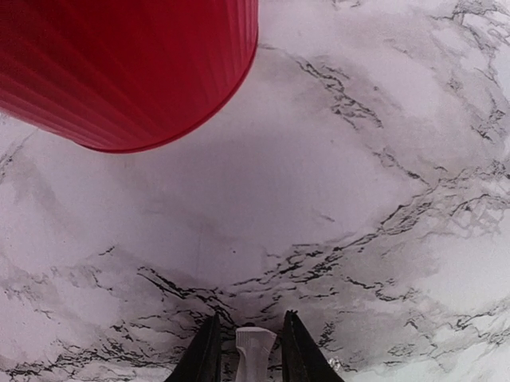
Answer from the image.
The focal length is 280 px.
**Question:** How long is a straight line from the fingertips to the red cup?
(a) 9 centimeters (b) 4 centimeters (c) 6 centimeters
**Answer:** a

